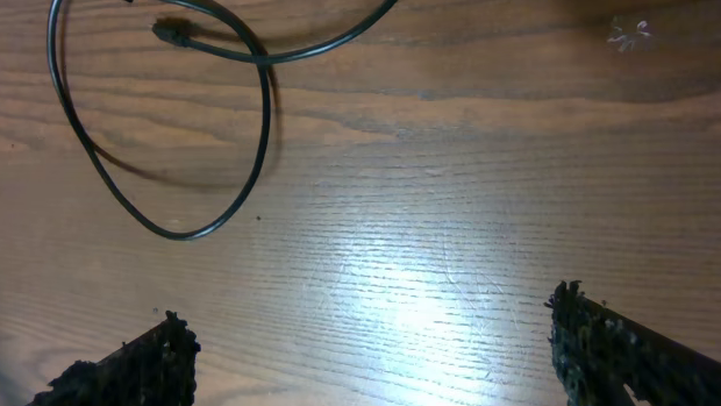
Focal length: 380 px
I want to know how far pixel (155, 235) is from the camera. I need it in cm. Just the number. 28
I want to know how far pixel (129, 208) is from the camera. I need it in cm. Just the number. 27
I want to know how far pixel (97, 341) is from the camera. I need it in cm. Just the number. 33
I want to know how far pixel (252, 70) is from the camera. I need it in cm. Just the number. 22
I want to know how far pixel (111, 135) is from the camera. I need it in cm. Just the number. 26
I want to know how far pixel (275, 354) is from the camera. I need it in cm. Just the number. 27
